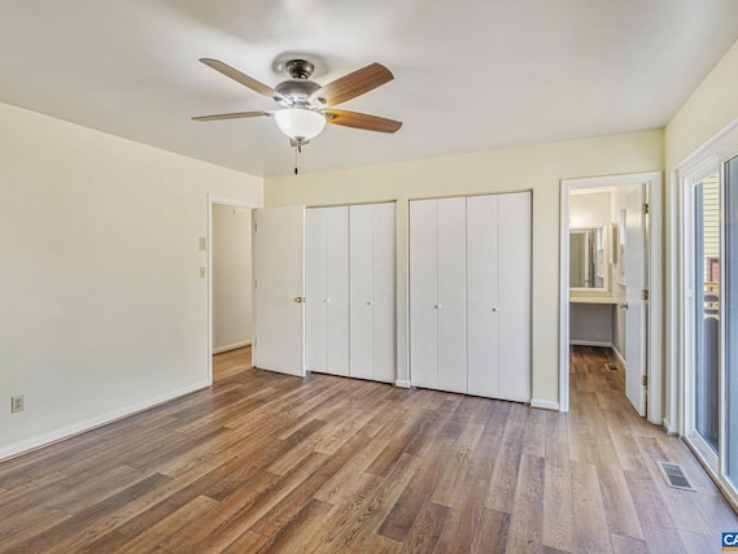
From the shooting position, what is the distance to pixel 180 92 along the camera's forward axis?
239cm

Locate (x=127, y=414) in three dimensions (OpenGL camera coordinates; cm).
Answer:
(-209, -119, -332)

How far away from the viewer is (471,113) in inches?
111

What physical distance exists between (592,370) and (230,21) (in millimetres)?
5000

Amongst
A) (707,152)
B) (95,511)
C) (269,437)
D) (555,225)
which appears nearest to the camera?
(95,511)

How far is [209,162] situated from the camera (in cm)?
406

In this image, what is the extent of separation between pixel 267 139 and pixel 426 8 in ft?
6.51

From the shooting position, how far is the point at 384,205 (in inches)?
168

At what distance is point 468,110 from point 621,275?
3.63 meters

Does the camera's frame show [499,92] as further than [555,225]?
No

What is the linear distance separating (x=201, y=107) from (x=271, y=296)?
2.48m

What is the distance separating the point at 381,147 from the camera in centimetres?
359

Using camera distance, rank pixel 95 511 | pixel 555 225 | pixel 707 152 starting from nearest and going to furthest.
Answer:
pixel 95 511
pixel 707 152
pixel 555 225

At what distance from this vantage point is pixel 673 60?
2156 millimetres

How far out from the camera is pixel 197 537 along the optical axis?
1.86 meters

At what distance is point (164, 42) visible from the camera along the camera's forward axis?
1.85 m

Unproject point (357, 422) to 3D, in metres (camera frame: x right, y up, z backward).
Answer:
(-0.10, -1.20, -3.27)

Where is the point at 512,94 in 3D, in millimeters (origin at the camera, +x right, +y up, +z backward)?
(896, 1145, -2517)

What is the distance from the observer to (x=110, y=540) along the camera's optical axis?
183 centimetres

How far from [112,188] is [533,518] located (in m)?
3.75

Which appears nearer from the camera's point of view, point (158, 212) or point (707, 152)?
point (707, 152)

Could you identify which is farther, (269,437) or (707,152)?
(269,437)

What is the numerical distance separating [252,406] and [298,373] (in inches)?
38.2
